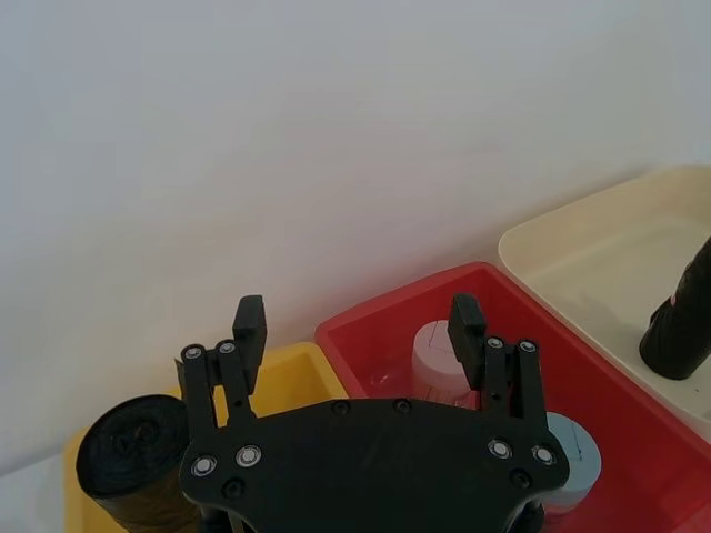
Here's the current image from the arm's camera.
Along the viewing direction, how far away is the point at <234, 134>, in inches? Digits only.

10.7

Would the point at <280, 207> be more than 5 in from the camera in this shot?

Yes

the camera and the point at <356, 350> less than 30 in apart?

Yes

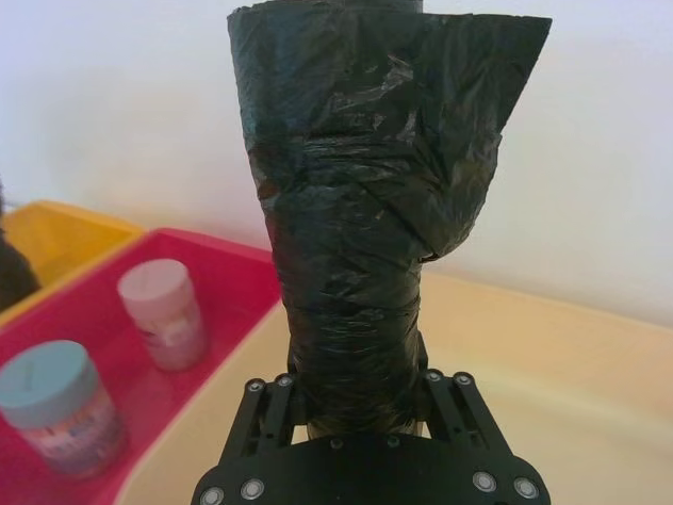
Along the viewing direction, how far away is the point at <289, 110>, in inches? Digits only.

3.4

Would the point at <472, 316> be more than 6 in from the camera in this shot?

Yes

the camera and the point at <578, 124> less than 20 in apart?

Yes

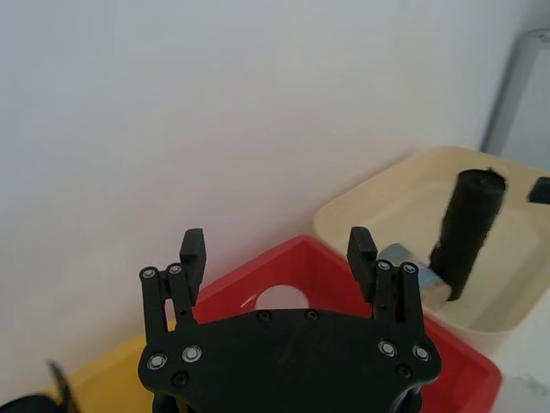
Along the viewing direction, how far away is the point at <284, 142>, in inches? Digits only.

17.3

Would the point at <379, 332> be more than 6.3 in from the camera in this shot?

No

the camera and the point at <116, 383> less than 9 in apart?

No

